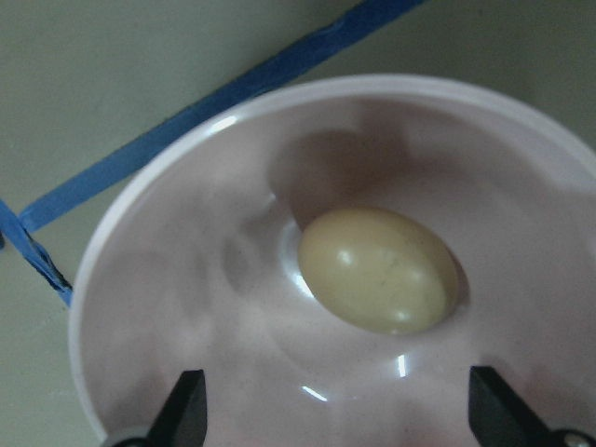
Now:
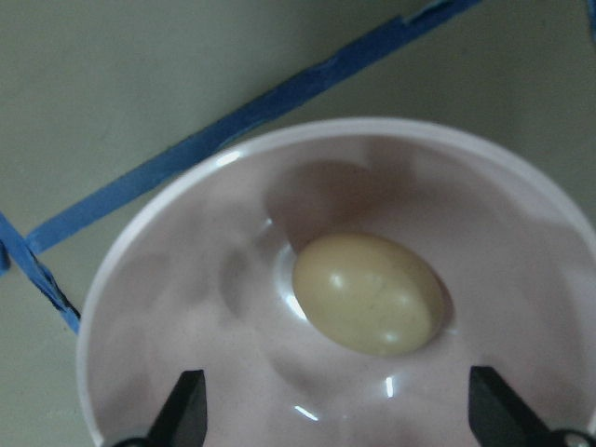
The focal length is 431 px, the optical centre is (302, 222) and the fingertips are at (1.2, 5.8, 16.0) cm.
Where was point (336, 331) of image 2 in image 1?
[344, 309]
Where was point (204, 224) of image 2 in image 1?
[206, 199]
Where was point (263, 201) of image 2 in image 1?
[265, 175]
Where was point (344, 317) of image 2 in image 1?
[353, 294]
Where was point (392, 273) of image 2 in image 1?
[404, 248]
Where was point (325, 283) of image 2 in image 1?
[332, 260]
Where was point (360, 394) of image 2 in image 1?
[370, 374]
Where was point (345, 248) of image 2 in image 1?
[353, 222]
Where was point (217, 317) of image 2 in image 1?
[220, 296]
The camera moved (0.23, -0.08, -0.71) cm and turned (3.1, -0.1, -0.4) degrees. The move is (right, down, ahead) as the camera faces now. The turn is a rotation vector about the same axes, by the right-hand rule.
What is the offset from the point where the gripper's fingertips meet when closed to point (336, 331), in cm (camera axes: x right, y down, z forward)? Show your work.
In image 1: (344, 309)
Lens distortion: small
Without the rotation = (344, 309) rotated by (-3.1, 0.1, 0.4) degrees = (345, 334)
Shift in x = 345 - 336 = 9 px, too small to triangulate
Depth by eye ≈ 16.4 cm
Right of the camera = (x - centre x) × depth / focal length = (336 - 302) × 16.4 / 431 = 1.3 cm
Down from the camera = (y - centre y) × depth / focal length = (331 - 222) × 16.4 / 431 = 4.1 cm
From the fingertips = (right, down, depth) - fingertips = (1.3, 4.1, 16.4) - (1.2, 5.8, 16.0) = (0.1, -1.7, 0.4) cm
Between the fingers? maybe
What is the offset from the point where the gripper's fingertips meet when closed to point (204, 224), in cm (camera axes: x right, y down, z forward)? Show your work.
In image 1: (206, 199)
Lens distortion: small
Without the rotation = (206, 199) rotated by (-3.1, 0.1, 0.4) degrees = (207, 222)
Shift in x = 207 - 204 = 3 px, too small to triangulate
Depth by eye ≈ 16.0 cm
Right of the camera = (x - centre x) × depth / focal length = (204 - 302) × 16.0 / 431 = -3.6 cm
Down from the camera = (y - centre y) × depth / focal length = (224 - 222) × 16.0 / 431 = 0.1 cm
From the fingertips = (right, down, depth) - fingertips = (-3.6, 0.1, 16.0) - (1.2, 5.8, 16.0) = (-4.8, -5.7, 0.0) cm
Between the fingers? no
